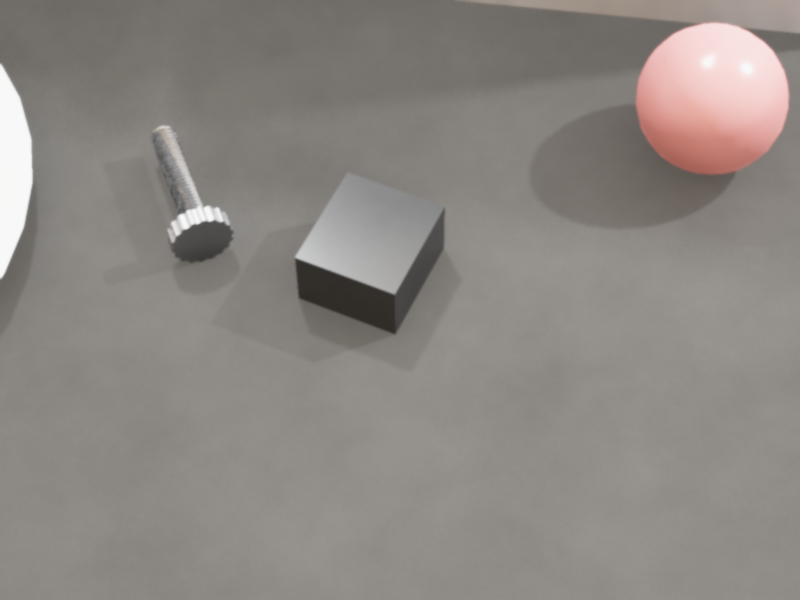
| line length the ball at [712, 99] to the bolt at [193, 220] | 19.4 centimeters |
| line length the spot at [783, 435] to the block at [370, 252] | 15.9 centimeters |
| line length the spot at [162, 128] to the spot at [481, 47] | 13.7 centimeters |
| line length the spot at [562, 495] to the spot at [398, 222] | 11.7 centimeters |
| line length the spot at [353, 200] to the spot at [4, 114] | 14.5 centimeters |
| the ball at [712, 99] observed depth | 68.2 centimeters |
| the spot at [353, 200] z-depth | 68.7 centimeters |
